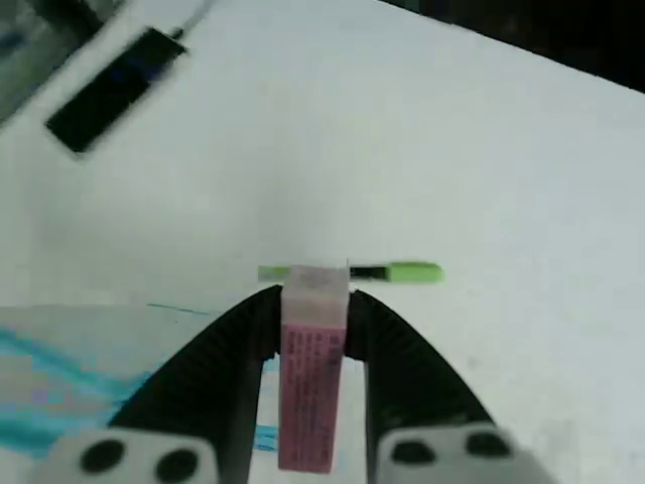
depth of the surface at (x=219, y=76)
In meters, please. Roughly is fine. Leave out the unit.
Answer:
0.49
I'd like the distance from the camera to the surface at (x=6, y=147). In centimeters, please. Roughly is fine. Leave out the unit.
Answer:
48
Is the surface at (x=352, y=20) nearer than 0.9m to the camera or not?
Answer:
yes
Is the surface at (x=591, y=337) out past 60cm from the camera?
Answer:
no
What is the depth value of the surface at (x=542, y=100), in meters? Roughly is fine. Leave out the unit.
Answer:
0.40
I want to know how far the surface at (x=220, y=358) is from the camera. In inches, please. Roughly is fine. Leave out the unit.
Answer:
4
